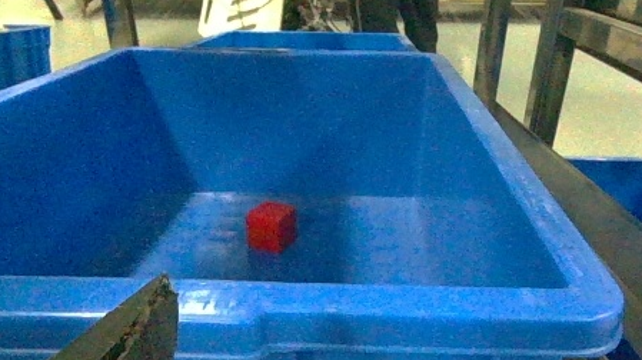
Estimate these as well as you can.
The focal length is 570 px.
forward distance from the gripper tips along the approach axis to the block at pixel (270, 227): 0.359 m
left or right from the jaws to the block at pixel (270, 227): left
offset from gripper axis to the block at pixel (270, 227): 0.103 m to the left, then 0.247 m down
